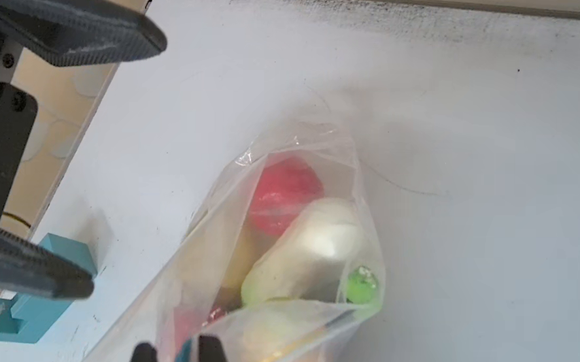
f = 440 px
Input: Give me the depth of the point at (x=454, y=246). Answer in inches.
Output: The point at (x=454, y=246) sits about 13.7 inches away.
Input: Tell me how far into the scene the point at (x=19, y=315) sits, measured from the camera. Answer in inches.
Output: Somewhere near 17.1 inches.
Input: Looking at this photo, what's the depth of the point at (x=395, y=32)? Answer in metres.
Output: Estimated at 0.408 metres.
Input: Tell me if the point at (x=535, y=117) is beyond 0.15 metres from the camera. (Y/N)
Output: Y
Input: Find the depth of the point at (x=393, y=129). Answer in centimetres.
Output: Roughly 38.5 centimetres from the viewpoint.
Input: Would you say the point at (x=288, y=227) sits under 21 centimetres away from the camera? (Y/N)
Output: N
